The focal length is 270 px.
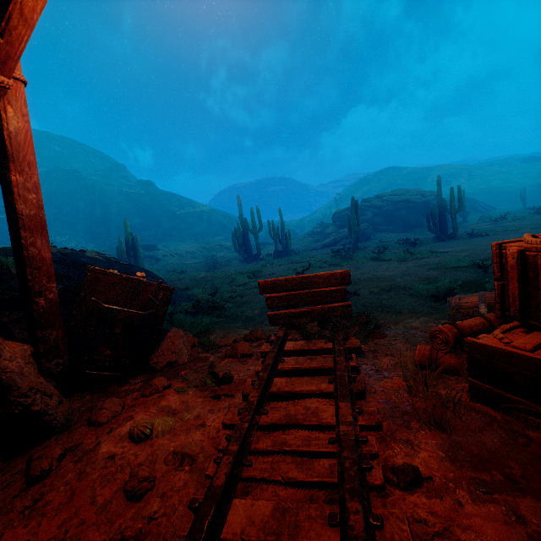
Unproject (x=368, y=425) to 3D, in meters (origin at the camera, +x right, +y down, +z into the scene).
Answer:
(0.67, 1.07, 1.86)

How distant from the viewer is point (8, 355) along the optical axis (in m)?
2.02

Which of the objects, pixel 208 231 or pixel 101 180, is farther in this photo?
pixel 101 180

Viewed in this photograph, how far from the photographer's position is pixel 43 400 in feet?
7.16

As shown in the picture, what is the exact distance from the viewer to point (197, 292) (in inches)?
424

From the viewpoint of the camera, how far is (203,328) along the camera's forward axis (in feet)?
17.7

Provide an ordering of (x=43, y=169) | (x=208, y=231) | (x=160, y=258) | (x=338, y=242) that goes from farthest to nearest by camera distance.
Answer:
1. (x=43, y=169)
2. (x=208, y=231)
3. (x=160, y=258)
4. (x=338, y=242)

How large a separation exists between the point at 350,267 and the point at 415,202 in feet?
66.1

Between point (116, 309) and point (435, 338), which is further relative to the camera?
point (116, 309)

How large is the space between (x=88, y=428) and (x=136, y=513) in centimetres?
114

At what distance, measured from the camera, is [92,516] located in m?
1.51

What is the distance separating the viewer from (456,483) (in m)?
1.42

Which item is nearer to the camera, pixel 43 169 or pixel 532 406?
pixel 532 406

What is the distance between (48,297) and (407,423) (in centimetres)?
341

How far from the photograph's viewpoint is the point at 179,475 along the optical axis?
5.58 feet

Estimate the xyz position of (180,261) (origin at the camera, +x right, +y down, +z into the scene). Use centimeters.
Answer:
(-1023, -101, 3075)

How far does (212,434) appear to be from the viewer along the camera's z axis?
6.80 feet

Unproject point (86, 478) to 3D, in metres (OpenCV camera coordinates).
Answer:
(-1.17, 1.33, 1.73)

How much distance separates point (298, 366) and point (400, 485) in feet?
4.61

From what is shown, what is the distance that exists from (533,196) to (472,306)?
7495cm

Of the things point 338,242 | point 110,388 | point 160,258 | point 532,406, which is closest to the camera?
point 532,406

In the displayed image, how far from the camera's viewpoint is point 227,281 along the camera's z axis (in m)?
12.9

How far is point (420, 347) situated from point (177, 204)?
206 feet
